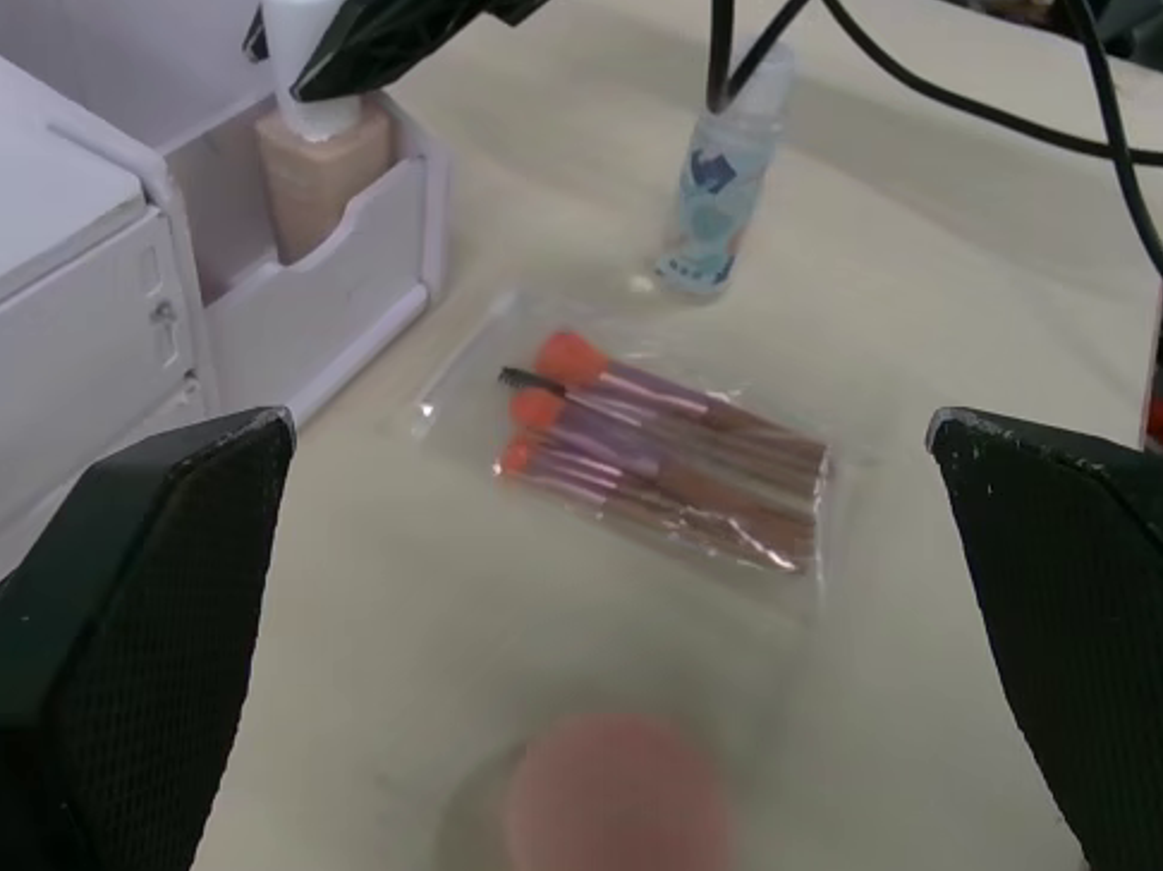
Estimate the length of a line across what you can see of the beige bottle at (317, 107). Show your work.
Physical size ≈ 3.4 cm
Edge pixels: (261, 118), (369, 99)
Apparent size = √((369 - 261)² + (118 - 99)²) = 110 px
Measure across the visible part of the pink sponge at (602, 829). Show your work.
Physical size ≈ 5.5 cm
Edge pixels: (506, 829), (731, 829)
Apparent size = 731 - 506 = 225 px
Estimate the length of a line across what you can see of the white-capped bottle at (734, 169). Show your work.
Physical size ≈ 3.0 cm
Edge pixels: (687, 153), (764, 180)
Apparent size = √((764 - 687)² + (180 - 153)²) = 82 px
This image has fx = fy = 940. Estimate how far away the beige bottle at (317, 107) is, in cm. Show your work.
Distance = focal length · physical size / apparent size = 940 · 3.4 / 110 = 29.1 cm
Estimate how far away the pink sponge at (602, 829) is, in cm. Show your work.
Distance = focal length · physical size / apparent size = 940 · 5.5 / 225 = 23.0 cm
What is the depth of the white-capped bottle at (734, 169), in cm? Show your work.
Distance = focal length · physical size / apparent size = 940 · 3.0 / 82 = 34.4 cm
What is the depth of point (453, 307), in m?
0.370
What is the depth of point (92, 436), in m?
0.208
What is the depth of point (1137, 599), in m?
0.067
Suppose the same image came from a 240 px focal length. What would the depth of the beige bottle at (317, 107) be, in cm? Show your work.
Distance = focal length · physical size / apparent size = 240 · 3.4 / 110 = 7.4 cm
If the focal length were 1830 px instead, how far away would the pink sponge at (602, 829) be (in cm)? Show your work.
Distance = focal length · physical size / apparent size = 1830 · 5.5 / 225 = 44.7 cm
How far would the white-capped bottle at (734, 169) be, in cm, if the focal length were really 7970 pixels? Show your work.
Distance = focal length · physical size / apparent size = 7970 · 3.0 / 82 = 291.6 cm
